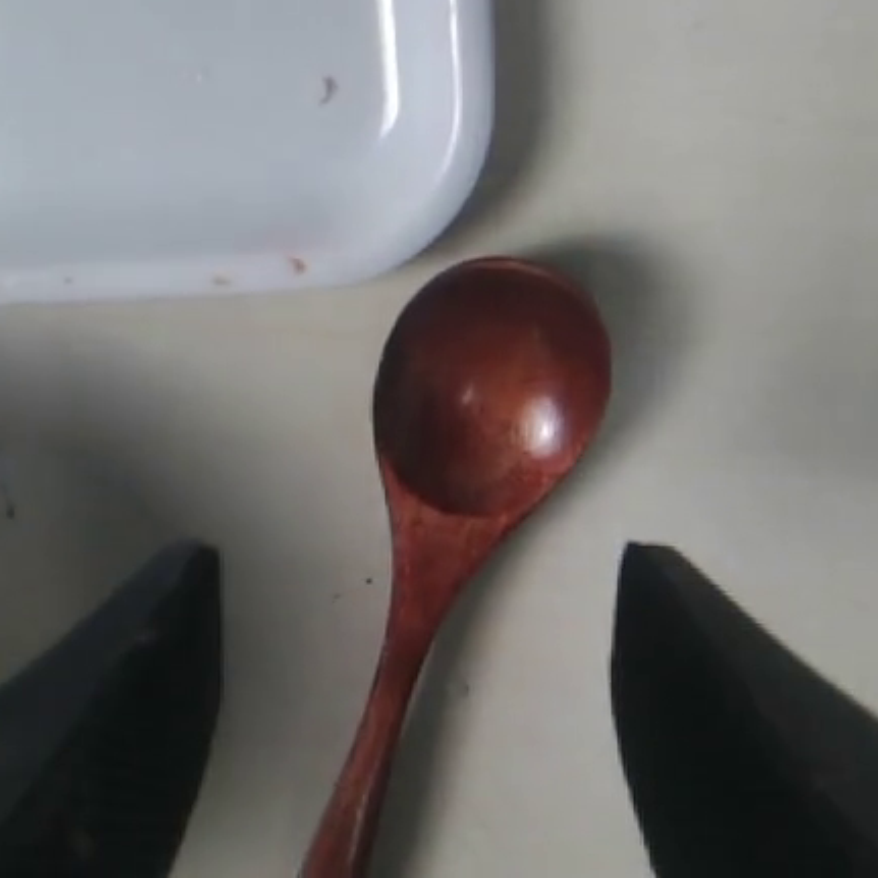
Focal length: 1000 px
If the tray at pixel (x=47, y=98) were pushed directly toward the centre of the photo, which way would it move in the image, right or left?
right
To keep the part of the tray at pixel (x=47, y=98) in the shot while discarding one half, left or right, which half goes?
right
